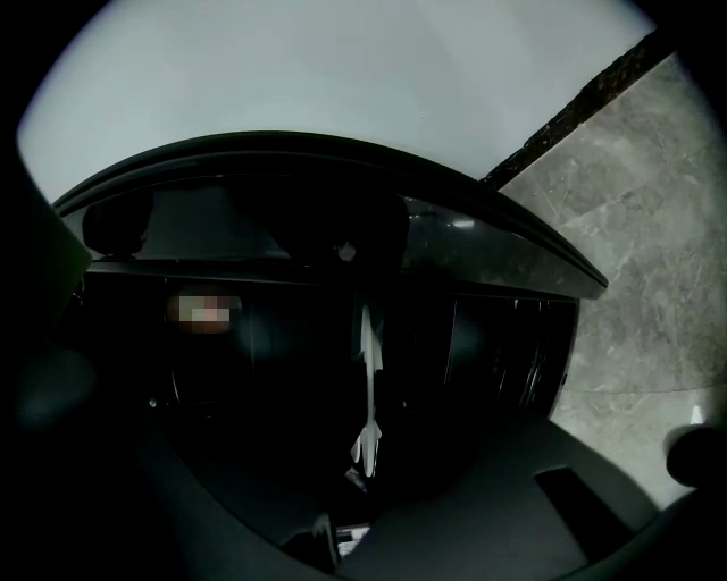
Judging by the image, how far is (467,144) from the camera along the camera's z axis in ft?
1.016

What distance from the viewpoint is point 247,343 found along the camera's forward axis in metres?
0.285

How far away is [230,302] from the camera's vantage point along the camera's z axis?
0.211 metres

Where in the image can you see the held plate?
(369, 376)

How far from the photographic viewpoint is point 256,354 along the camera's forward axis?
0.292 m

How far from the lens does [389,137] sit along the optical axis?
0.308 m

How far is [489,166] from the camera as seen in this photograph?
1.189 feet

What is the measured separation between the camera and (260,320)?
11.44 inches

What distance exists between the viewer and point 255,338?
0.950 feet
